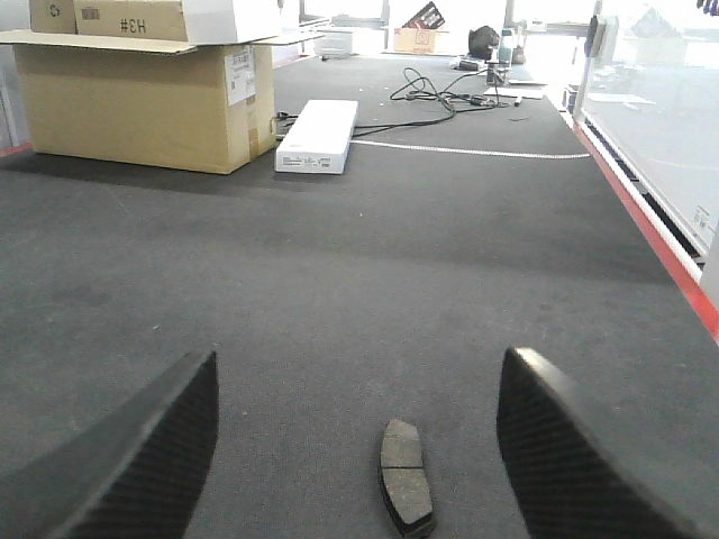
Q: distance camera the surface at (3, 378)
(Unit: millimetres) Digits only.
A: 527
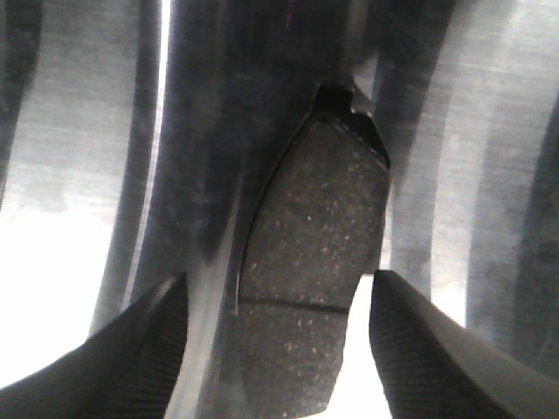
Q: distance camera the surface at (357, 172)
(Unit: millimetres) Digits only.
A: 120
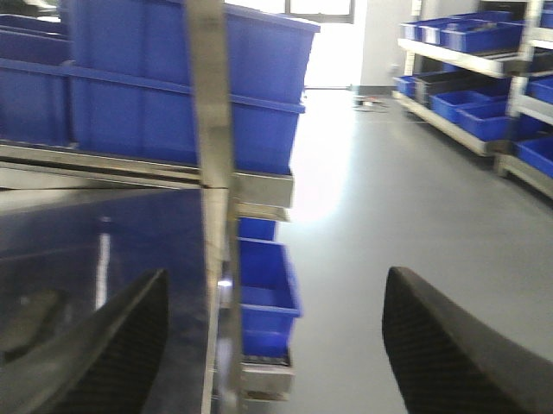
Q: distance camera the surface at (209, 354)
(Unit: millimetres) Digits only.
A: 439
